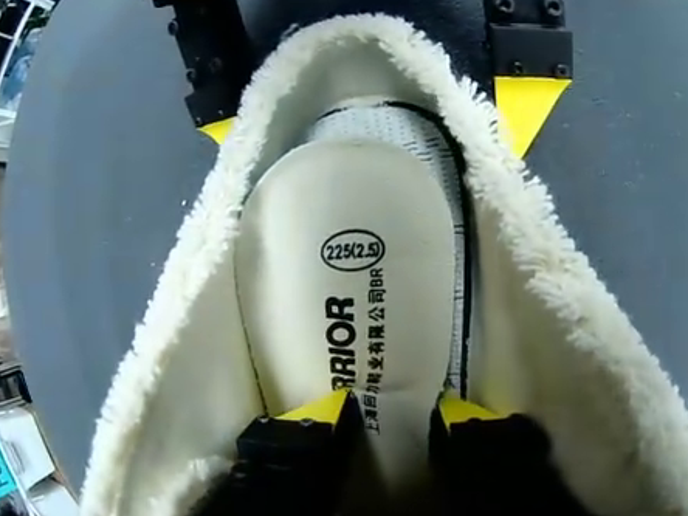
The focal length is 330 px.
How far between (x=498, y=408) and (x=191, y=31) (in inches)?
6.01

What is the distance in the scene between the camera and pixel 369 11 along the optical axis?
10.9cm

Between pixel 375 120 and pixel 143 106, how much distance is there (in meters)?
0.140

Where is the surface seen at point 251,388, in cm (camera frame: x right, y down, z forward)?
(-2.7, 3.7, 8.6)

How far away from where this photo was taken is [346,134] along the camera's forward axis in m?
0.090

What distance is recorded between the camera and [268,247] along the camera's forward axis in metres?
0.089

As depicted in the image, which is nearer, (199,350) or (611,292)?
(199,350)

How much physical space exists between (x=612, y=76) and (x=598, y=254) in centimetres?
7.6

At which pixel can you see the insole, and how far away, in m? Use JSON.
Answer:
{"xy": [349, 265], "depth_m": 0.089}

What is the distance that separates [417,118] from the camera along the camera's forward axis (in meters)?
0.093

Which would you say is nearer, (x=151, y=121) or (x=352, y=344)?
(x=352, y=344)

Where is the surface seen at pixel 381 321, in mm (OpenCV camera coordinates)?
(10, 18, 89)

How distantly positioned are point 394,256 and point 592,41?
12.6 cm

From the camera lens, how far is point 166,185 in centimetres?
13.7

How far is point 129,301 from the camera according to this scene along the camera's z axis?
0.487 ft

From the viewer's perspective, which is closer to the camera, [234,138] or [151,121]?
[234,138]

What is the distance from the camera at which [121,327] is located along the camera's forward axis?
15.2 cm

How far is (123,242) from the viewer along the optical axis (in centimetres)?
14.8
